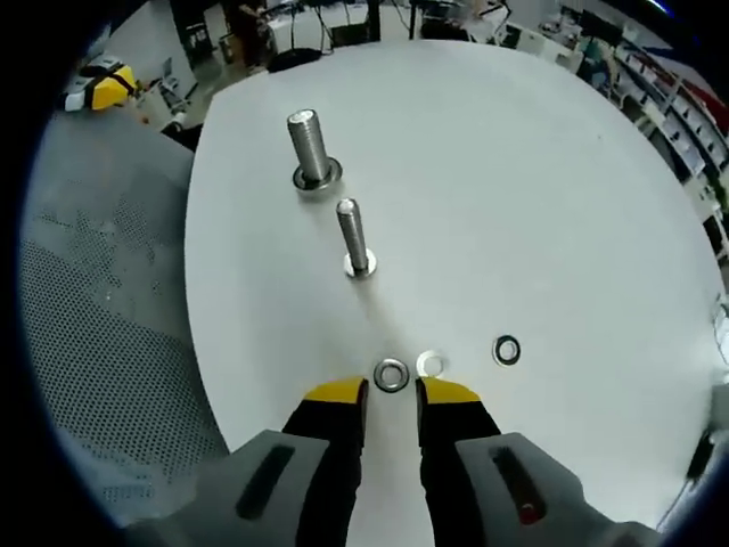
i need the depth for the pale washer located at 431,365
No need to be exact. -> roughly 0.13 m
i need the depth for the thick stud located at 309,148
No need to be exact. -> roughly 0.13 m
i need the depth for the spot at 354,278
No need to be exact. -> roughly 0.15 m
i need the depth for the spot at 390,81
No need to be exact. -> roughly 0.26 m
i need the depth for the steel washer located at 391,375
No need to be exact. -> roughly 0.13 m
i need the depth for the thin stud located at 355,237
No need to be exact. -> roughly 0.11 m
